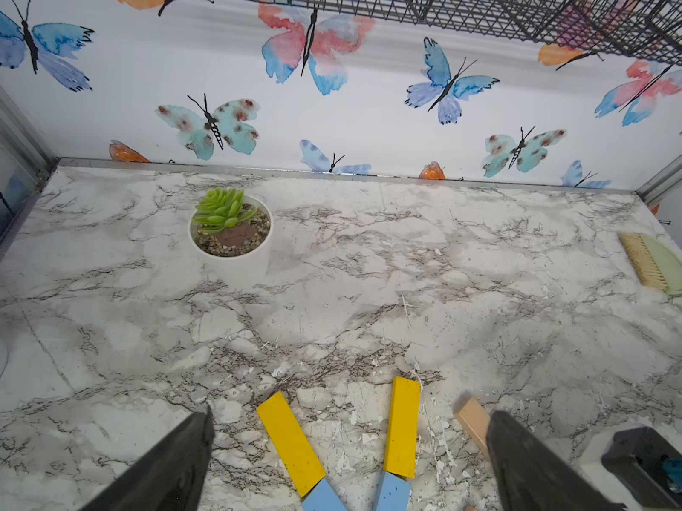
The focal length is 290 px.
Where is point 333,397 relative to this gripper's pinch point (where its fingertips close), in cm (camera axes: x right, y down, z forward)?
(-0.9, 10.2, 23.4)

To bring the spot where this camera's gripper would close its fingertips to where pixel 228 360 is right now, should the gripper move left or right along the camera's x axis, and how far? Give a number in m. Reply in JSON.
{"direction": "left", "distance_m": 0.132}

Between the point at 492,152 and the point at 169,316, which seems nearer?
the point at 169,316

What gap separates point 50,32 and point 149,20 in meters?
0.119

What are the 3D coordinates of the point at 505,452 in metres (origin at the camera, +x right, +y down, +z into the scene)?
(0.047, 0.053, 0.081)

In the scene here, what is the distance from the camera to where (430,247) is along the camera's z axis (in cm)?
46.6

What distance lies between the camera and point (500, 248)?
48.6 cm

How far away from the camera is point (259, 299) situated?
14.85 inches

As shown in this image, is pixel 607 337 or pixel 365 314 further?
pixel 607 337

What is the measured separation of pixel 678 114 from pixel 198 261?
0.855 meters

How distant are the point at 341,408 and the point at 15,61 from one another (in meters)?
0.574

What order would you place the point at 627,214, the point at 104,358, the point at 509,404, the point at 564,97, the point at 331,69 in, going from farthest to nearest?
the point at 627,214 > the point at 564,97 > the point at 331,69 > the point at 509,404 > the point at 104,358

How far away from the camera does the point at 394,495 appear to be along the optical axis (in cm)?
27.7

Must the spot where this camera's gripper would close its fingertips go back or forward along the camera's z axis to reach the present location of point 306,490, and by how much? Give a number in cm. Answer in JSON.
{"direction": "forward", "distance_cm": 17.7}

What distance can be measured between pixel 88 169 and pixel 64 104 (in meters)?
0.084

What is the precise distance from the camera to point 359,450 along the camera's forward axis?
30.6cm

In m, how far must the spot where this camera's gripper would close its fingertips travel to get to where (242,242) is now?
0.263

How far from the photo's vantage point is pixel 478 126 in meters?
0.505

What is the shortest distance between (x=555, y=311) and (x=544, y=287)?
0.039 m

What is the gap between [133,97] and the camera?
0.417 metres

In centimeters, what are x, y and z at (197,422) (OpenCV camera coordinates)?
(-4.3, 4.7, 8.6)

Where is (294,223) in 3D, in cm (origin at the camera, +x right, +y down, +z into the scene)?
(-7.2, -4.7, 45.0)

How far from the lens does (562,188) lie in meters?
0.594

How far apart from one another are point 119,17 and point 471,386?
0.601m

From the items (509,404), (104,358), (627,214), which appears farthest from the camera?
(627,214)

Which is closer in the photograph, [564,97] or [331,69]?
[331,69]

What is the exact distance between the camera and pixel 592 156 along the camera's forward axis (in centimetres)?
57.5
